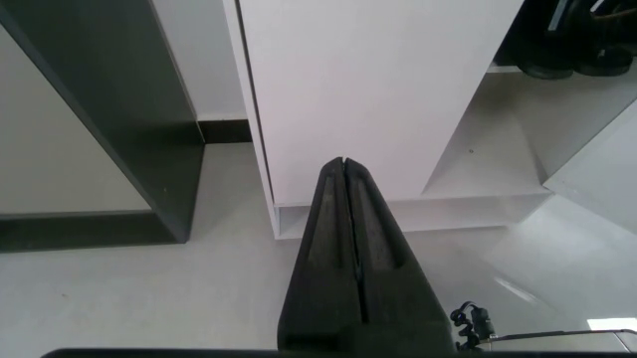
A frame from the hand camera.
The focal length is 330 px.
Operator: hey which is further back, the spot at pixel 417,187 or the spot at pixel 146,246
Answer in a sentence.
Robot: The spot at pixel 146,246 is more distant.
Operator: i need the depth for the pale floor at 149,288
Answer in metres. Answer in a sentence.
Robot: It's about 0.56 metres away.
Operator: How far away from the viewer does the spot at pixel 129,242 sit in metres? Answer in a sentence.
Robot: Its depth is about 0.59 metres.
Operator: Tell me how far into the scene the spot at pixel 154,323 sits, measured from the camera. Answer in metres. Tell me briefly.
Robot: Estimated at 0.53 metres.
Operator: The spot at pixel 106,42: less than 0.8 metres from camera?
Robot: yes
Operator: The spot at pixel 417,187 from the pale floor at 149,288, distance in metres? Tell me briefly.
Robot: ~0.48 metres
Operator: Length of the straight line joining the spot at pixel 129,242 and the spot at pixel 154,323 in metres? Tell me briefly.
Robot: Best guess: 0.16 metres.
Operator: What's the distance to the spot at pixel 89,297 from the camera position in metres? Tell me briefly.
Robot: Estimated at 0.55 metres.
